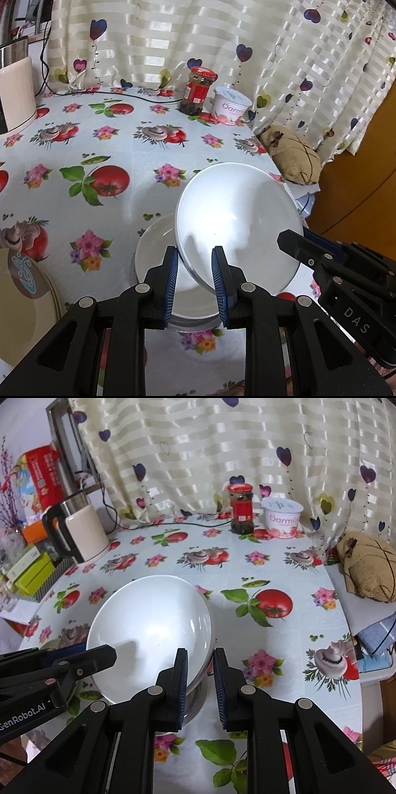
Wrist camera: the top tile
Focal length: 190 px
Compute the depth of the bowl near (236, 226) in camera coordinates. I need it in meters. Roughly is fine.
0.18 meters
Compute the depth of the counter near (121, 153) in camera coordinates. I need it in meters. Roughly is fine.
0.32 meters
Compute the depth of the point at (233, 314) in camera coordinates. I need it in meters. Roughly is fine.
0.06 meters
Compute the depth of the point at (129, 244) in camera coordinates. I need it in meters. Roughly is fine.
0.23 meters
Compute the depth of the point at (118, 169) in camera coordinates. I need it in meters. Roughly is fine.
0.30 meters
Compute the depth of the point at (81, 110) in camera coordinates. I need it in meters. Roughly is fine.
0.38 meters
